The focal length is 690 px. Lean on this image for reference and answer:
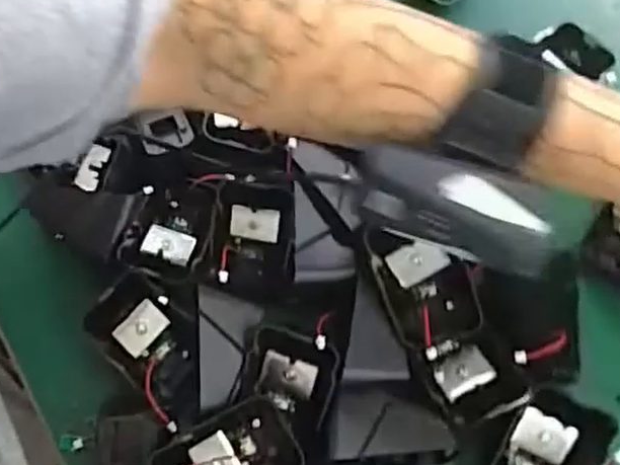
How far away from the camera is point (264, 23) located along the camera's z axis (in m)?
0.259

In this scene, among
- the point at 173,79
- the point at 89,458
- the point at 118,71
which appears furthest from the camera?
the point at 89,458

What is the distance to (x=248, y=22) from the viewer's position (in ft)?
0.851

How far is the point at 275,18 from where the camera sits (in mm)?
259

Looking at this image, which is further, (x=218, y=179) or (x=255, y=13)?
(x=218, y=179)

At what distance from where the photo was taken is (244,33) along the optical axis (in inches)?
10.28

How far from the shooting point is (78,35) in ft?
0.758

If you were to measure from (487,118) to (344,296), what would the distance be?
0.137 m

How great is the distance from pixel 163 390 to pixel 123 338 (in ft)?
0.117

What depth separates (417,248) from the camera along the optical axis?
37.9cm

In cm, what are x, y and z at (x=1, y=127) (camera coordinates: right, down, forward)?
(-11.4, -3.9, 24.0)

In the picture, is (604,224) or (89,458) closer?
(89,458)

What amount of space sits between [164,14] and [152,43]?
12 mm

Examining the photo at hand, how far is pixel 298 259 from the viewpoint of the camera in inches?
14.43

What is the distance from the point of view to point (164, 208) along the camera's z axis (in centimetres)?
40.8

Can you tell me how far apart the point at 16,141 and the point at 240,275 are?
0.578 feet

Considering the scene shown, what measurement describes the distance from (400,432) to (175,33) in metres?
0.221

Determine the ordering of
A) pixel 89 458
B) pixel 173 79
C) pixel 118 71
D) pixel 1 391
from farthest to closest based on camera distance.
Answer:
1. pixel 1 391
2. pixel 89 458
3. pixel 173 79
4. pixel 118 71

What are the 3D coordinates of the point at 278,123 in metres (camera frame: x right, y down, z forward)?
(-0.014, -0.047, 0.291)

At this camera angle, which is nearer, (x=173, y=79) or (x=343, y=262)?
(x=173, y=79)

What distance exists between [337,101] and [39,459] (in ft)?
1.036

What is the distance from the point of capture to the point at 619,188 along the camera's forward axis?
28.4cm

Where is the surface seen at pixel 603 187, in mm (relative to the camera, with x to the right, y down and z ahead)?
(111, -18, 286)
